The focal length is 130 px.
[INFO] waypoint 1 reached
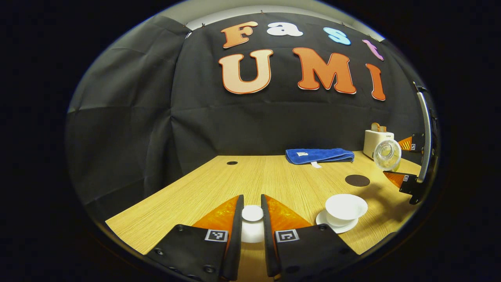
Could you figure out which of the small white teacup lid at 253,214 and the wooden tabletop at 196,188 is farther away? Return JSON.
{"result": "wooden tabletop"}

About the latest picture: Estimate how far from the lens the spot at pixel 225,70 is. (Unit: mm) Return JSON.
{"result_mm": 589}

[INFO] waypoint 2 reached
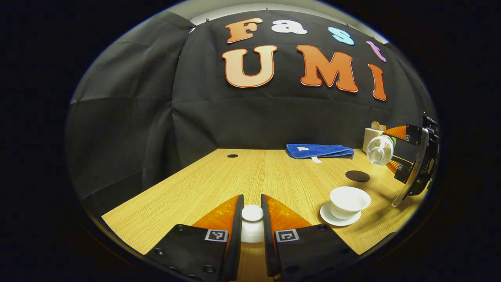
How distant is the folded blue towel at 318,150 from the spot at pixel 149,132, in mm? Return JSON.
{"result_mm": 871}

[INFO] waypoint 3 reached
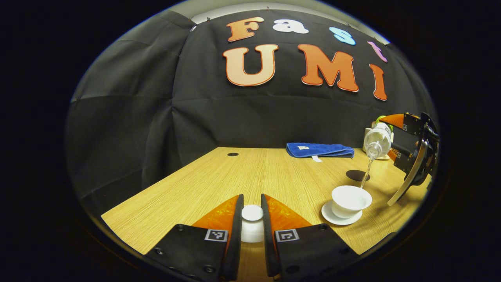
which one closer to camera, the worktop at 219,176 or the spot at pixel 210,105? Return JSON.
{"result": "worktop at 219,176"}

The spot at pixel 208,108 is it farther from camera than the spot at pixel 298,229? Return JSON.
{"result": true}

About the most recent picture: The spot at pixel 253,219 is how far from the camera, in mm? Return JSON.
{"result_mm": 92}

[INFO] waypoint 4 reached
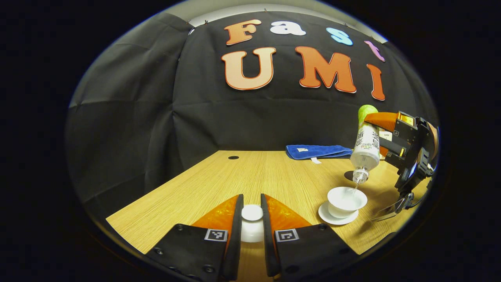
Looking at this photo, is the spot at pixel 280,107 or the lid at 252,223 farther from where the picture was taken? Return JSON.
{"result": "spot at pixel 280,107"}

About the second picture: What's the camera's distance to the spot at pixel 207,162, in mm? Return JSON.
{"result_mm": 542}

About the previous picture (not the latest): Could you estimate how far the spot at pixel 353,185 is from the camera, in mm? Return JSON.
{"result_mm": 261}

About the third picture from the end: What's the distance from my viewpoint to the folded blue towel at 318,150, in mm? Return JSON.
{"result_mm": 574}

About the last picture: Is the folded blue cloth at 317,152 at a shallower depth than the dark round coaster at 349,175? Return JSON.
{"result": false}

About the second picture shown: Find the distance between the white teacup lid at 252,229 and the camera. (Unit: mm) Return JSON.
{"result_mm": 82}

